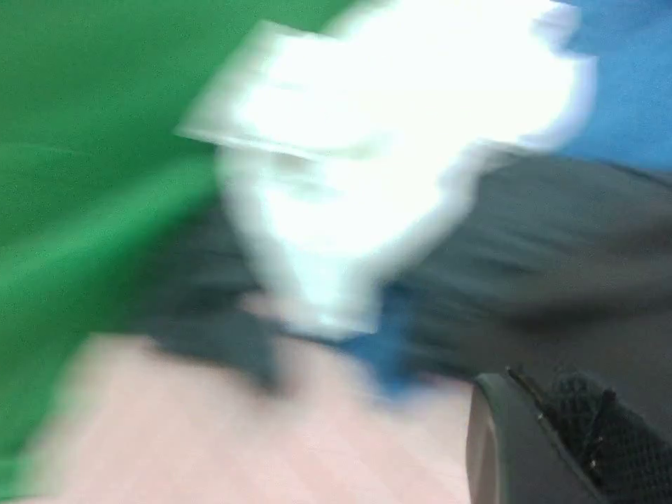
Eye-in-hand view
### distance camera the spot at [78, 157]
0.488 meters

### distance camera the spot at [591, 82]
0.481 meters

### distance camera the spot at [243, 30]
0.521 meters

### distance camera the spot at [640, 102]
0.460 meters

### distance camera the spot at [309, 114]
0.541 meters

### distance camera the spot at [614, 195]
0.432 meters

